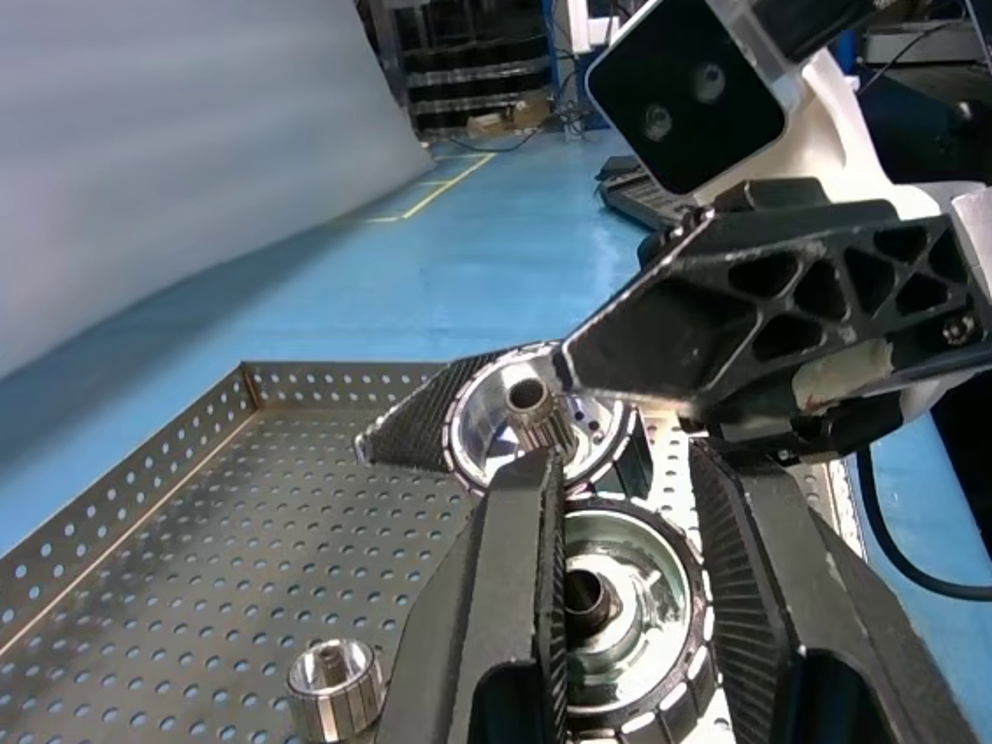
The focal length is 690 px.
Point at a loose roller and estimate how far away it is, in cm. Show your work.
Position in the image: (334, 685)
Opposite edges: (327, 640), (347, 740)
Size in the image = √((347 − 327)² + (740 − 640)²) = 102 px
Physical size ≈ 3.5 cm
Depth = focal length × physical size ÷ size in the image = 690 × 3.5 ÷ 102 = 23.7 cm
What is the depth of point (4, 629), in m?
0.300
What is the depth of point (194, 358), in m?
0.571
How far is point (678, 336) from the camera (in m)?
0.100
